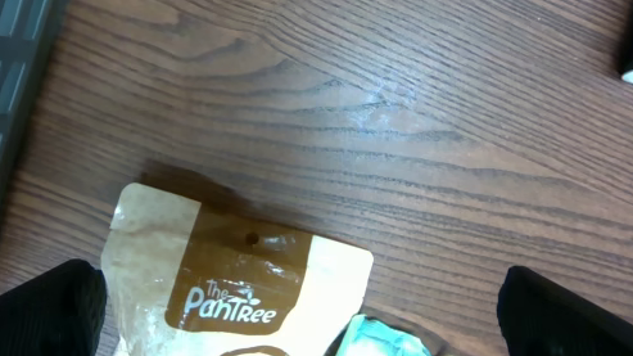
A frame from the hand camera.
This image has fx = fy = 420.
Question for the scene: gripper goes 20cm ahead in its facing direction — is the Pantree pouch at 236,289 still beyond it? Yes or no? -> No
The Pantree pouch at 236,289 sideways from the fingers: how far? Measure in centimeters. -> 3.2cm left
